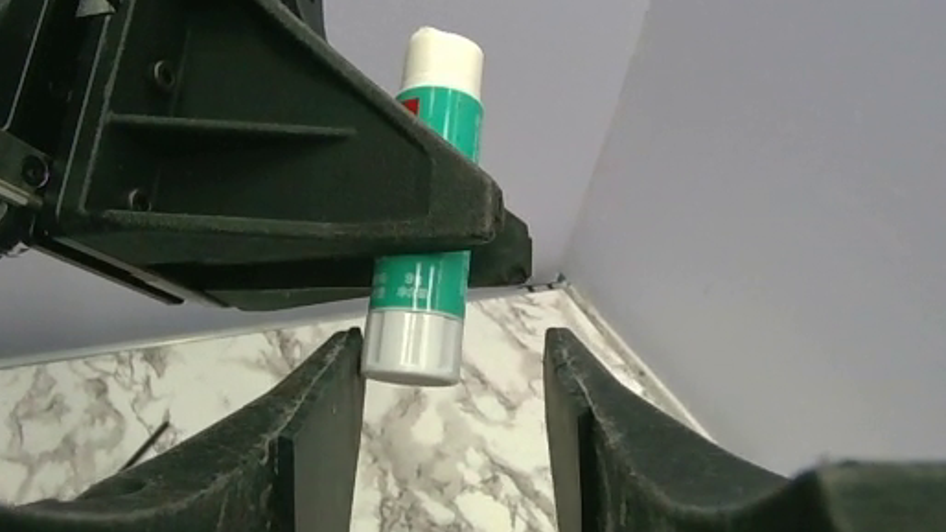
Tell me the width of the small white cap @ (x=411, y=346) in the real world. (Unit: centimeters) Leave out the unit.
1.9
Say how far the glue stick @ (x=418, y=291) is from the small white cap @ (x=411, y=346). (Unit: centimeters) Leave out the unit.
1.1
